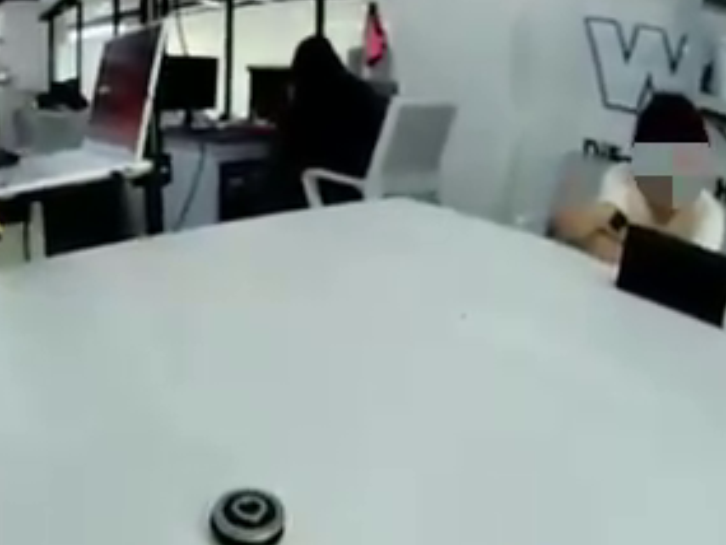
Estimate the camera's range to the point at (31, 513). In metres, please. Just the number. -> 0.258
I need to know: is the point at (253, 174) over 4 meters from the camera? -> no
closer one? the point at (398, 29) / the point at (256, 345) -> point at (256, 345)
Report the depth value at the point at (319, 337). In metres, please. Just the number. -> 0.560
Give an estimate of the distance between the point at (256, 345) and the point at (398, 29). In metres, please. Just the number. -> 2.565
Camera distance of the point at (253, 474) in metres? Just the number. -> 0.342
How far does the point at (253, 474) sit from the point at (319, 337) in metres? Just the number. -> 0.231
